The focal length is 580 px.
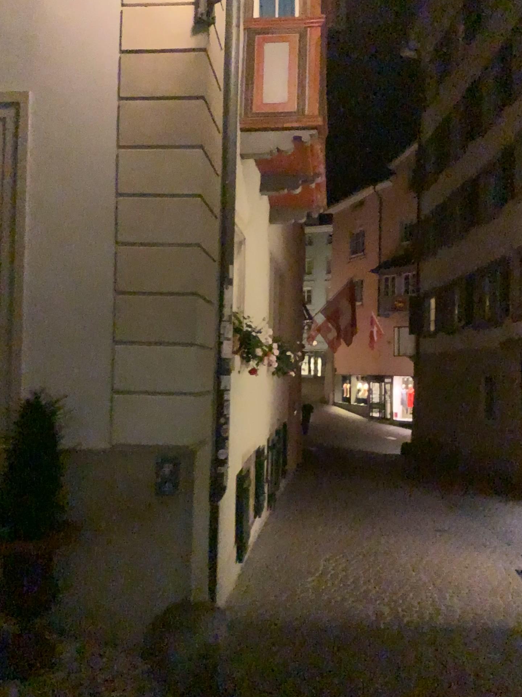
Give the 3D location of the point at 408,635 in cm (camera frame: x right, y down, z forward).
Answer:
(110, 213, 437)

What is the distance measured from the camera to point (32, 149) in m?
3.80

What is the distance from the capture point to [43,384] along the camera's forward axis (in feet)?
12.3

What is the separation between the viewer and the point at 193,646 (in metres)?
3.33

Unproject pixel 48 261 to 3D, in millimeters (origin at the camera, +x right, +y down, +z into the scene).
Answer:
(-1376, -564, 3770)

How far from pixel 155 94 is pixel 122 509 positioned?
104 inches

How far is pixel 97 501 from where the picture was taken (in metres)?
3.63

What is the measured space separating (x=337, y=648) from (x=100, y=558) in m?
1.78

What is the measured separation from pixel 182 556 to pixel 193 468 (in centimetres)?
53

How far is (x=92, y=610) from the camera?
3608 mm

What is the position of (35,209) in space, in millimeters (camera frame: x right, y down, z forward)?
(-1472, -905, 3786)

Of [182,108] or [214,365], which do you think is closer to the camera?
[182,108]

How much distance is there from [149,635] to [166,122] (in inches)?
125

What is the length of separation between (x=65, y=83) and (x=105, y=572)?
3132 mm

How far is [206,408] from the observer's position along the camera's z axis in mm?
3665

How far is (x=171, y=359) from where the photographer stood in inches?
144

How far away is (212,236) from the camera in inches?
144

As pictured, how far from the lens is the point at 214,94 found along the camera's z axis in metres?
3.95

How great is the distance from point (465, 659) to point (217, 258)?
3192 mm

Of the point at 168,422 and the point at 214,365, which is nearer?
the point at 168,422

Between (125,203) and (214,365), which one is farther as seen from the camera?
(214,365)
